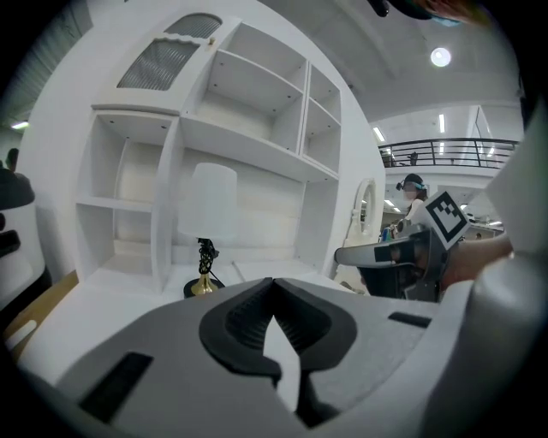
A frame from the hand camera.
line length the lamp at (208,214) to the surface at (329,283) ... 23.2 inches.
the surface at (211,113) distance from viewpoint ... 18.1 inches.
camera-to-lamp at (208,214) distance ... 10.7 inches.
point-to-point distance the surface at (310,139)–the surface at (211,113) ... 23.8 inches.
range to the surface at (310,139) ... 29.9 inches.
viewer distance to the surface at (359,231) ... 49.0 inches.
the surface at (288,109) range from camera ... 20.0 inches.
